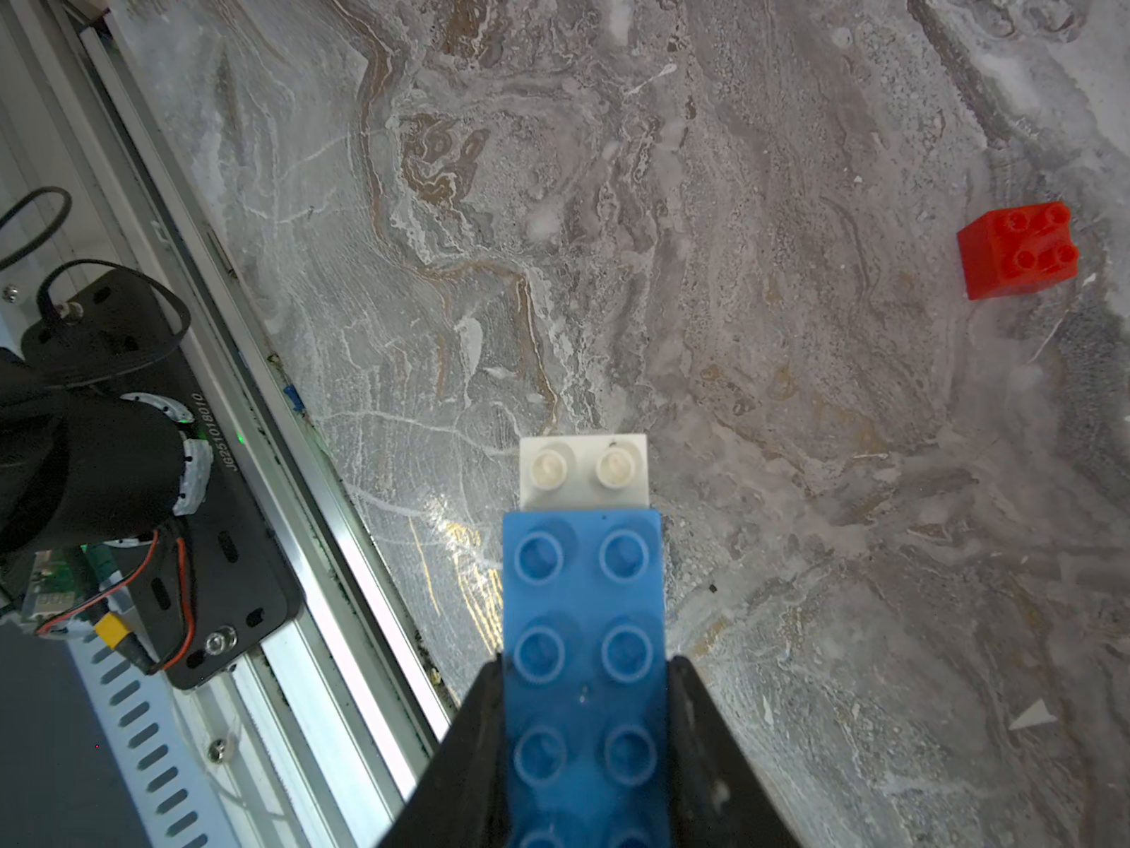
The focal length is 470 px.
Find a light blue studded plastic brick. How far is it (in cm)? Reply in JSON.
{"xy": [585, 661], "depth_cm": 8.4}
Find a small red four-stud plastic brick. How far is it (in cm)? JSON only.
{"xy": [1018, 251], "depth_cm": 20.3}
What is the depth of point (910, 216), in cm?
23.0
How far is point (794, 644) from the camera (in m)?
0.22
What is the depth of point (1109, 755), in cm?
20.3
